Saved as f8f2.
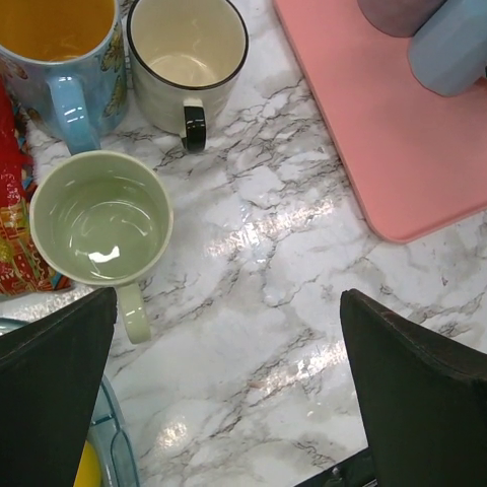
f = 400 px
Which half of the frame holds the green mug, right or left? left
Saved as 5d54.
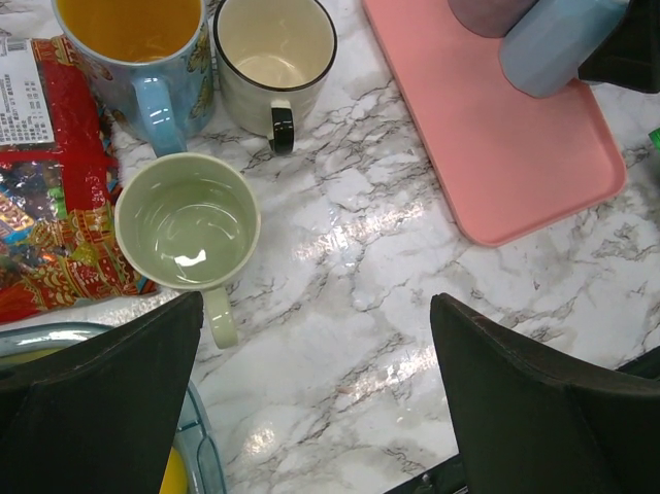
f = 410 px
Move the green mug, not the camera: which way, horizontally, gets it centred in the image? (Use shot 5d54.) right
